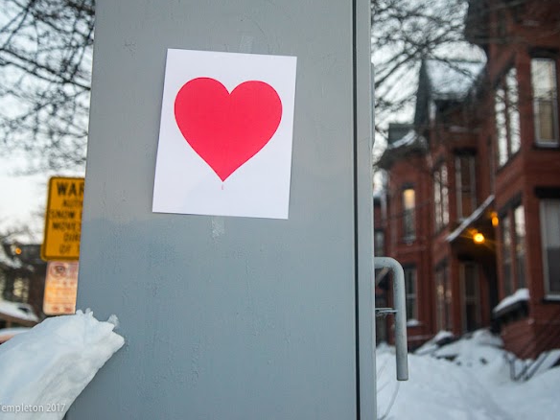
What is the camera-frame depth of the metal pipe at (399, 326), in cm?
278.3
